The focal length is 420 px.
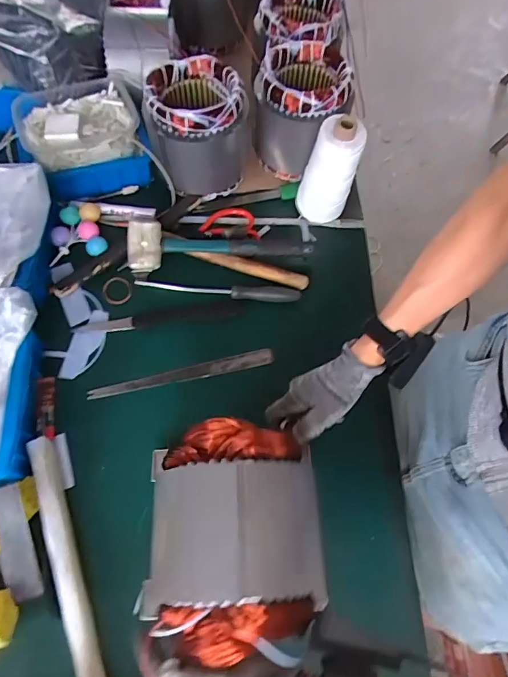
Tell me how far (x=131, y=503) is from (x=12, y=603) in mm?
150

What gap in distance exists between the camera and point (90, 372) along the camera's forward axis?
1.912 ft

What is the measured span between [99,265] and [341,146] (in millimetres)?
387

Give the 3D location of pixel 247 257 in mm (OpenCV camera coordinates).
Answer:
(-10, -123, 638)

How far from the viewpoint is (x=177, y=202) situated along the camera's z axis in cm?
70.0

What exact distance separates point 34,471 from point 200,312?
297 millimetres

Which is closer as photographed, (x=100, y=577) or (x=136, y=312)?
(x=100, y=577)

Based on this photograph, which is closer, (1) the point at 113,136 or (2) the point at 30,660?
(2) the point at 30,660

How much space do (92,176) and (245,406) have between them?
0.43m

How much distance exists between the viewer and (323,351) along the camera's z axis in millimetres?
619

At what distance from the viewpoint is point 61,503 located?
0.50 m

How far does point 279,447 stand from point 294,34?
66.8 cm

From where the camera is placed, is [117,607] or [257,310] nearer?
[117,607]

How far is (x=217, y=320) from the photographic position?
0.63m

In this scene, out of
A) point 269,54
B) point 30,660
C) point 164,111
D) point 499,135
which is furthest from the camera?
point 499,135

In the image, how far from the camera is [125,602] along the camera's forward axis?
480 mm

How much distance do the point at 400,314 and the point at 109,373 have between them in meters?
0.39

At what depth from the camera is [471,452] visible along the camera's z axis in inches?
15.78

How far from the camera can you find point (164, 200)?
2.310 ft

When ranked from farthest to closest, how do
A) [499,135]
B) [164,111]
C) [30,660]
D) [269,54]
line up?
[499,135]
[269,54]
[164,111]
[30,660]

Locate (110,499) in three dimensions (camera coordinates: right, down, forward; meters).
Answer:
(-0.179, 0.201, 0.524)

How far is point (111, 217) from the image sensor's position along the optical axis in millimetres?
682

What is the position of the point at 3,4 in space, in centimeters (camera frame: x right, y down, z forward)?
(-32.7, -43.5, 55.0)
